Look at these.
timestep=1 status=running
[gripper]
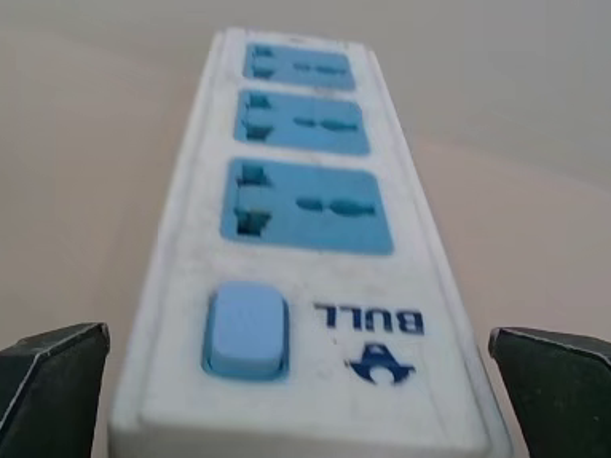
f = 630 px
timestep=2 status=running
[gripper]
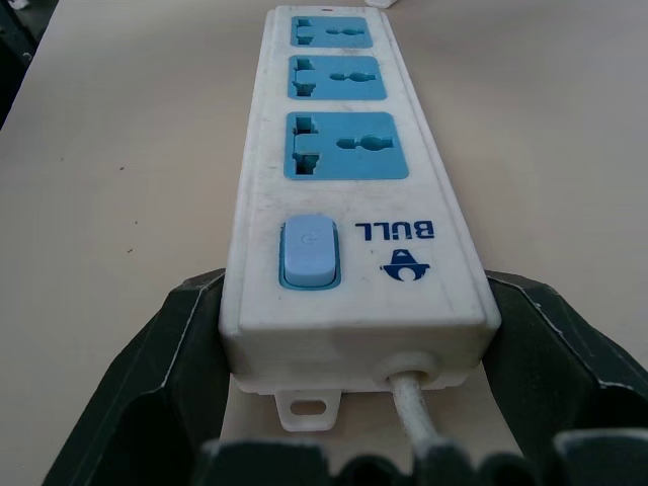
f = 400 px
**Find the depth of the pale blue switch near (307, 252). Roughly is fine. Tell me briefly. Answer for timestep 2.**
Roughly 8 cm from the viewpoint.

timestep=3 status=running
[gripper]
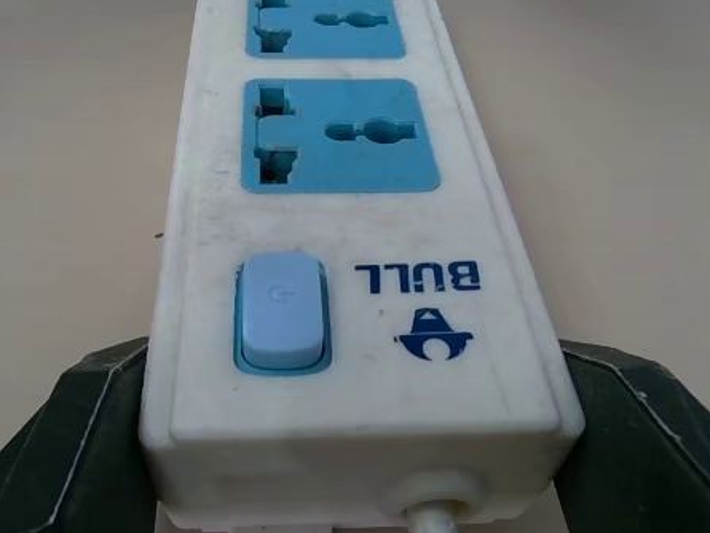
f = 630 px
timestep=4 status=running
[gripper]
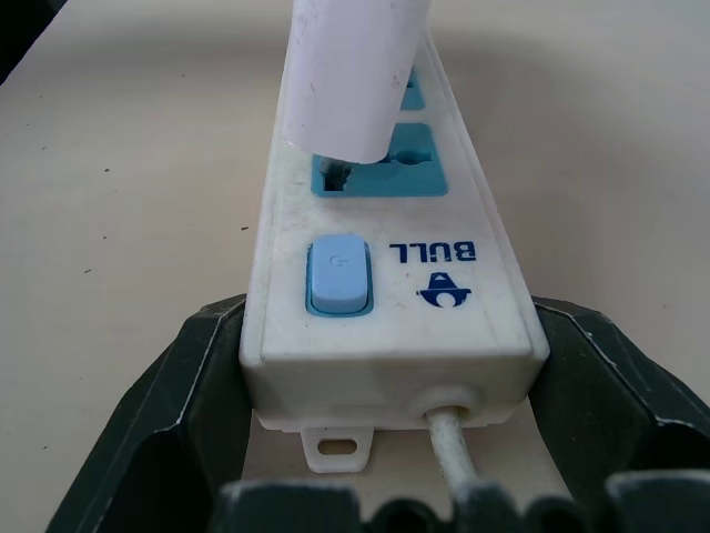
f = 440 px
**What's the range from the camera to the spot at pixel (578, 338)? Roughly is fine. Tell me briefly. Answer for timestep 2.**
Estimated at 6 cm.

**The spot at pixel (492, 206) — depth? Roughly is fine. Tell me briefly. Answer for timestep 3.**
Depth: 10 cm.

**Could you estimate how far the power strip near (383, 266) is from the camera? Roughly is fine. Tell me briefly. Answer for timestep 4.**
Looks like 9 cm.

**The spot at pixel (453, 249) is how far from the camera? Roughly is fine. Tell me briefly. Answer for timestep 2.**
Maybe 8 cm.

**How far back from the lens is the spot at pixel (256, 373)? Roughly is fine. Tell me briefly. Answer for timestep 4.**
7 cm.

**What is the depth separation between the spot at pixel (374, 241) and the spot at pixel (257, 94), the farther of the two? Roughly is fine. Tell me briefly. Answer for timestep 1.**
Around 5 cm, I think.

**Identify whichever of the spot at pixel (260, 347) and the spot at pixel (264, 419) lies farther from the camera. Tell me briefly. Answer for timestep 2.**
The more distant is the spot at pixel (264, 419).

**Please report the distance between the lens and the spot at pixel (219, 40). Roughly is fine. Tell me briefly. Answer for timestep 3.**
Its depth is about 13 cm.

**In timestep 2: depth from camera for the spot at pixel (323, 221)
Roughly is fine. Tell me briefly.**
8 cm.

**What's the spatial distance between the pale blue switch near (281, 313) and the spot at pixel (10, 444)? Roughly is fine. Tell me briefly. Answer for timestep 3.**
3 cm or so.

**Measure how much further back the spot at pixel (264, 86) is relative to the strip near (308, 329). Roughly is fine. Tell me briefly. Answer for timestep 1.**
The spot at pixel (264, 86) is farther by 8 cm.

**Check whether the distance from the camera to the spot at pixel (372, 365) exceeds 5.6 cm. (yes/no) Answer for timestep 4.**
Yes

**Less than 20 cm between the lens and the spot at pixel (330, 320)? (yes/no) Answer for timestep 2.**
Yes

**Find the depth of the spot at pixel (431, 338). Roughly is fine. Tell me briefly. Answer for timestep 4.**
Depth: 8 cm.

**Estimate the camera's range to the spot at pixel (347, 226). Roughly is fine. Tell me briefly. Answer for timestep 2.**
It's roughly 9 cm from the lens.

